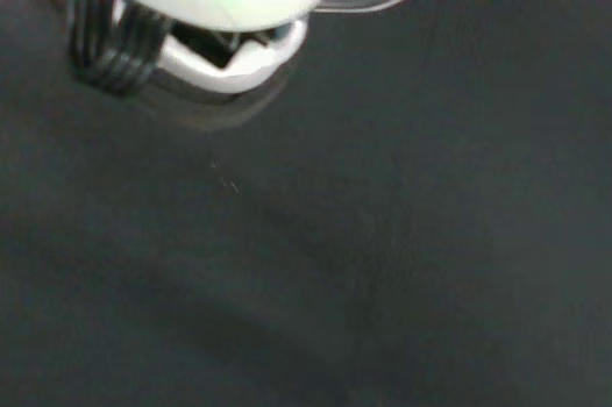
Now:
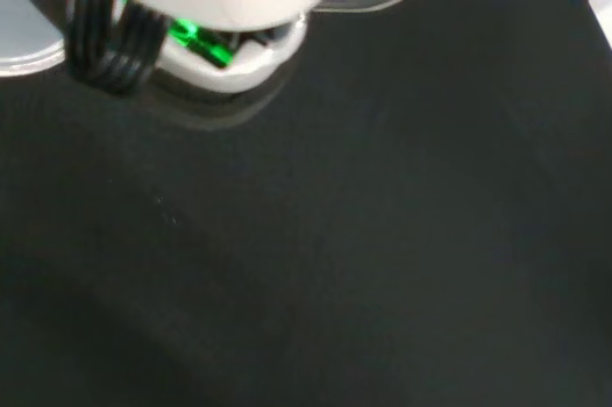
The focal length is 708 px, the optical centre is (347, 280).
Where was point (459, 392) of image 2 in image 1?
[571, 327]
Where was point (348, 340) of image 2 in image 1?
[439, 286]
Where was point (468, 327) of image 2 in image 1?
[570, 257]
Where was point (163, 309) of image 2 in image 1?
[237, 277]
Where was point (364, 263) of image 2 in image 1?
[444, 203]
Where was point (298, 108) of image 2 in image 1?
[346, 51]
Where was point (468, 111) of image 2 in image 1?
[533, 26]
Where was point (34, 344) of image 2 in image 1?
[111, 327]
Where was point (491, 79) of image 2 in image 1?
out of view
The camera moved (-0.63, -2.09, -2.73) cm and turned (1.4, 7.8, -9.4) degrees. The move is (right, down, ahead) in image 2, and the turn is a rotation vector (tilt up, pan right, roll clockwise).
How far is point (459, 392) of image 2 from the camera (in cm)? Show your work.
Match in image 1: (571, 327)
Lens distortion: small
Without the rotation = (571, 327) rotated by (-1.4, -7.8, 9.4) degrees = (458, 370)
Disparity in y = 370 − 392 = -22 px
Pixels from centre = 370 − 280 = 90 px
Depth = (focal length × move down − pixels from centre × move ahead) / disparity = (708 × (-2.09) − 90 × (-2.73)) / (-22) = (-1479.72 − (-245.7)) / (-22) = -1234.02 / (-22) = 56.1 cm
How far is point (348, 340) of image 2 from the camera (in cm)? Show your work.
Match in image 1: (439, 286)
Lens distortion: small
Without the rotation = (439, 286) rotated by (-1.4, -7.8, 9.4) degrees = (339, 310)
Disparity in y = 310 − 340 = -30 px
Pixels from centre = 310 − 280 = 30 px
Depth = (focal length × move down − pixels from centre × move ahead) / disparity = (708 × (-2.09) − 30 × (-2.73)) / (-30) = (-1479.72 − (-81.9)) / (-30) = -1397.82 / (-30) = 46.6 cm
